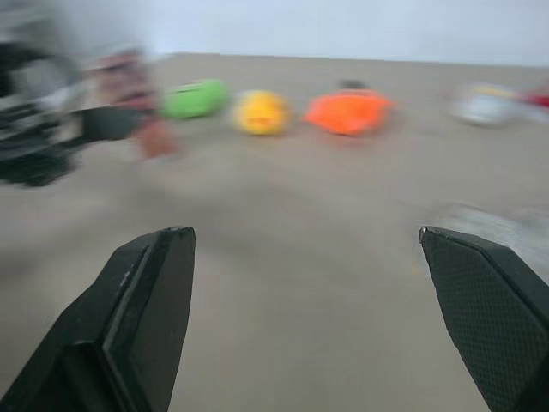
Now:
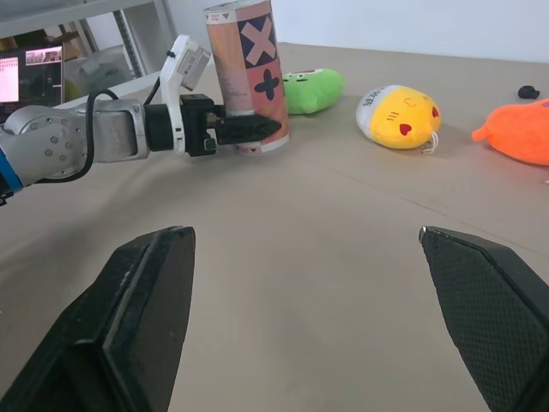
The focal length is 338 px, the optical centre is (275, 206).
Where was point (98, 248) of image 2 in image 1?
[36, 237]
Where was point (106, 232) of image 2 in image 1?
[40, 225]
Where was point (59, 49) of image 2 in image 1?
out of view
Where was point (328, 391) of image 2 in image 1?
[200, 273]
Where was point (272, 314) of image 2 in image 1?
hidden
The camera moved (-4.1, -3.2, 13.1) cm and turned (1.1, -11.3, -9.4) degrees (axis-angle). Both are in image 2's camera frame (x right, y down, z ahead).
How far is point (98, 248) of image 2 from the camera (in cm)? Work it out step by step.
Match in image 1: (36, 237)
Lens distortion: small
Corrected for the turn = (36, 237) rotated by (-1.1, 11.3, 9.4) degrees = (122, 210)
Shift in y = 210 - 248 = -38 px
Pixels from centre = 210 - 206 = 4 px
Depth = (focal length · move down - pixels from centre · move ahead) / shift = (338 · (-3.2) - 4 · 13.1) / (-38) = (-1081.6 - 52.4) / (-38) = -1134 / (-38) = 29.8 cm
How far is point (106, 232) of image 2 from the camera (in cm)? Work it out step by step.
Match in image 1: (40, 225)
Lens distortion: small
Corrected for the turn = (40, 225) rotated by (-1.1, 11.3, 9.4) degrees = (127, 200)
Shift in y = 200 - 232 = -32 px
Pixels from centre = 200 - 206 = -6 px
Depth = (focal length · move down - pixels from centre · move ahead) / shift = (338 · (-3.2) - (-6) · 13.1) / (-32) = (-1081.6 - (-78.6)) / (-32) = -1003 / (-32) = 31.3 cm
